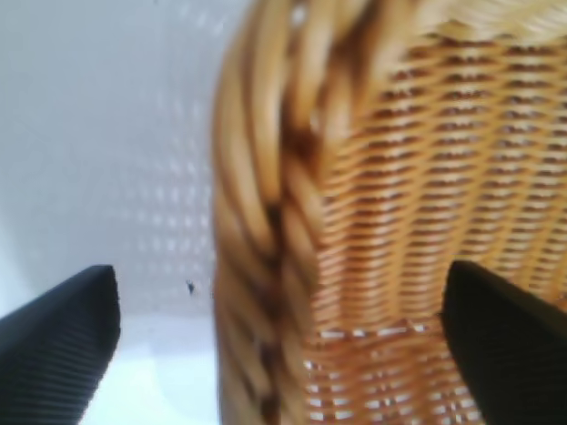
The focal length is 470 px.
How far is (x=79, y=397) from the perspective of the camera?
105 millimetres

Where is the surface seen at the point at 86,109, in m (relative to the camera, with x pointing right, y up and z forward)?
(-0.073, 0.038, 0.175)

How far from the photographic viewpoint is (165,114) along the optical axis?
181 millimetres

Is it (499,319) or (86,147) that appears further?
(86,147)

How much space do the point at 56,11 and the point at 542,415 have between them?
17.5cm

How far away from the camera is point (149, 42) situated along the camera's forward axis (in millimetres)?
168

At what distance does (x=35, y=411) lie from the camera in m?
0.087

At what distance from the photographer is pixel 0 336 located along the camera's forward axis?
8.4cm

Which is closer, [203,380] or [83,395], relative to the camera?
[83,395]

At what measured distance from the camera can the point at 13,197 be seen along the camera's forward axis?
0.186m

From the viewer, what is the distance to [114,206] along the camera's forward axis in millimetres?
195

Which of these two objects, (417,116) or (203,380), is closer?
(417,116)

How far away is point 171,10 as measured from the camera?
0.538 ft

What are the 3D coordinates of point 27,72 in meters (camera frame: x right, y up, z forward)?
(-0.089, 0.049, 0.165)

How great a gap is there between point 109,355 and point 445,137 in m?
0.155

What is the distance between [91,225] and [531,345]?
0.168 meters

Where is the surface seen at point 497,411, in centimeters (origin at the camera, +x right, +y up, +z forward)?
(4.5, -4.2, 10.1)

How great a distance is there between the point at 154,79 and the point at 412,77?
100 mm

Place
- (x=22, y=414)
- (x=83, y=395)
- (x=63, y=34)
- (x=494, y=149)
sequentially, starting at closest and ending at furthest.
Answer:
(x=22, y=414) → (x=83, y=395) → (x=63, y=34) → (x=494, y=149)

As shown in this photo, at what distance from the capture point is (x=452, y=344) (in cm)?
12.1

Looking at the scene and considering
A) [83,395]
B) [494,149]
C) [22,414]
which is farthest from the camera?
[494,149]

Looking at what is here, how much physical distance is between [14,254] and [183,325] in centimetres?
8.0
